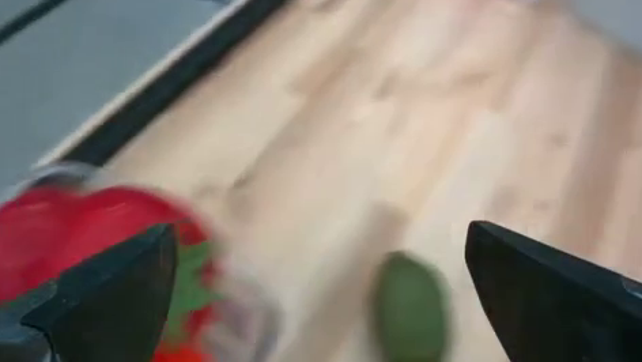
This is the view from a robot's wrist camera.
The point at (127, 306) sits 0.08 metres from the camera.
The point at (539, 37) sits 0.49 metres from the camera.
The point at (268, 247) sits 0.32 metres from the camera.
